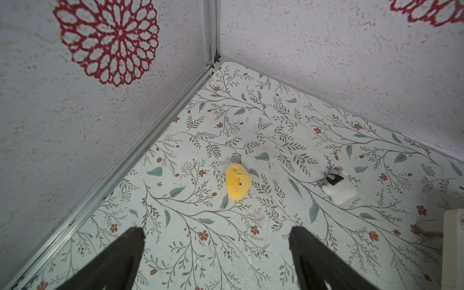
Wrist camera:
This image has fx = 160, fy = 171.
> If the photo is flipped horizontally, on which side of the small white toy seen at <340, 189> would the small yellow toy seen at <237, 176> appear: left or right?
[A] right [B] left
[A]
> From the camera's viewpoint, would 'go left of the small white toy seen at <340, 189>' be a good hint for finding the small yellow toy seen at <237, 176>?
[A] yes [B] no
[A]
